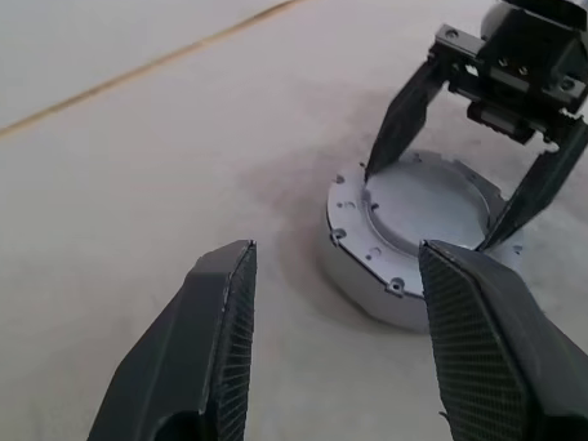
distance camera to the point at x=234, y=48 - 15.4 in
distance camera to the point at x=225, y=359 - 2.6 in
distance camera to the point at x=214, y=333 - 2.7 in
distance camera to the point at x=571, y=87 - 9.0 in
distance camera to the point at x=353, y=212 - 9.8 in
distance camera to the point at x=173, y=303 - 2.9 in
